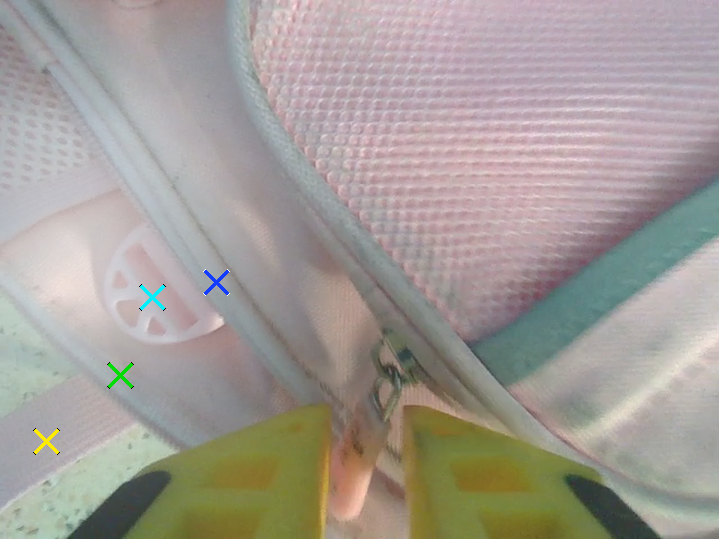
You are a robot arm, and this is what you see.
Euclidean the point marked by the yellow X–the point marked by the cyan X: 8.4 cm
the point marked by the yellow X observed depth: 14.2 cm
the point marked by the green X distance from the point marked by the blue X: 3.5 cm
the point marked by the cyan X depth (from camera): 10.2 cm
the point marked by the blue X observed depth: 9.6 cm
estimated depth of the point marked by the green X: 10.3 cm
